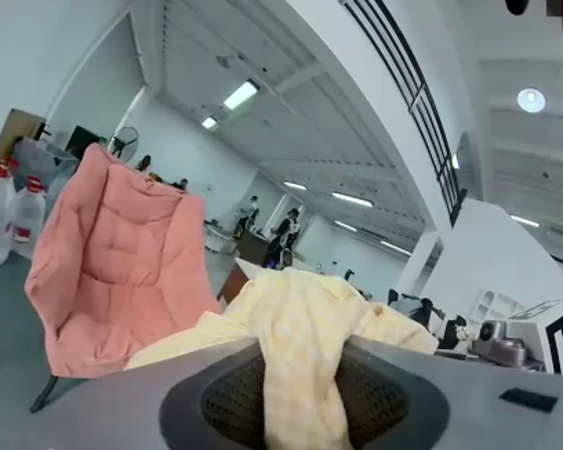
Question: How far away from the viewer does the spot at pixel (309, 384) sit?
A. 0.08 m
B. 0.28 m
C. 0.15 m
Answer: A

Question: Check whether the spot at pixel (294, 315) lies at a greater depth than the spot at pixel (268, 156).
A. No
B. Yes
Answer: A

Question: How much deeper does the spot at pixel (336, 232) sit in the image than the spot at pixel (411, 216)?
A. 1.47 m
B. 3.20 m
C. 15.23 m
D. 6.98 m
Answer: A

